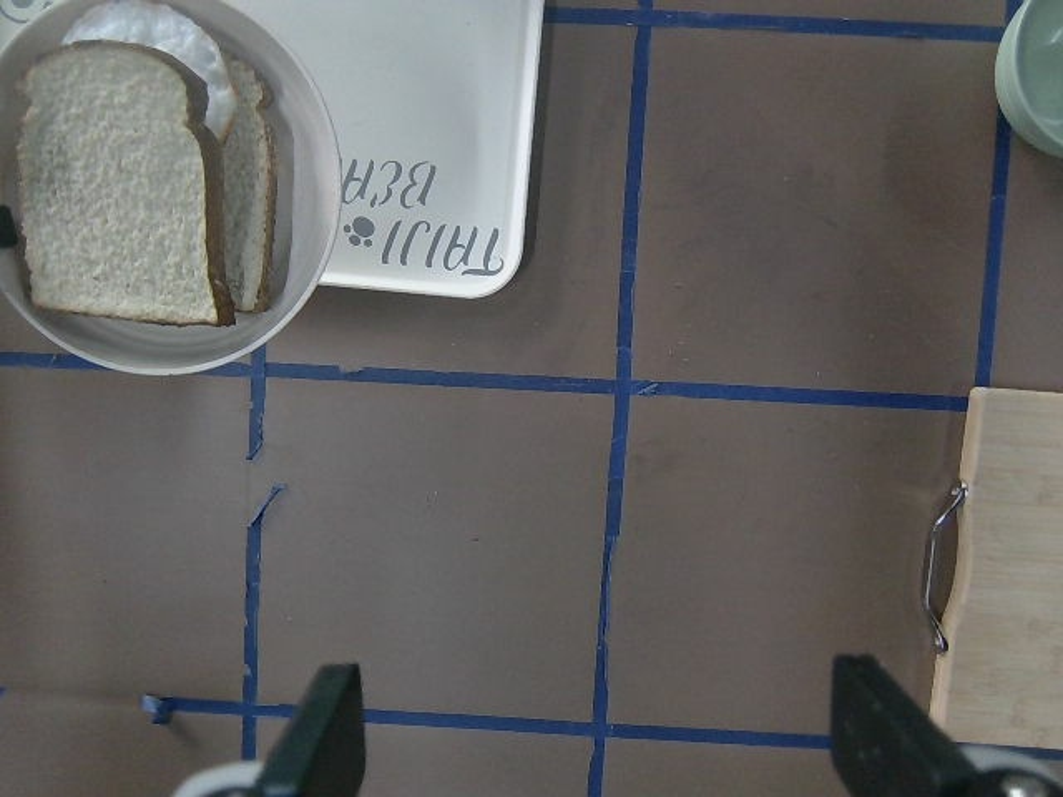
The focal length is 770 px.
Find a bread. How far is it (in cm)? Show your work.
Position in the image: (120, 158)
Edge pixels: (109, 41), (132, 318)
Size in the image = sqrt((132 - 109)**2 + (318 - 41)**2) = 278 px
True size ~ 13.1 cm
Depth = focal length * true size / size in the image = 770 * 13.1 / 278 = 36.3 cm
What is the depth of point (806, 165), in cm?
49.5
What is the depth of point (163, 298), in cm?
37.8
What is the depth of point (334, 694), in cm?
13.1
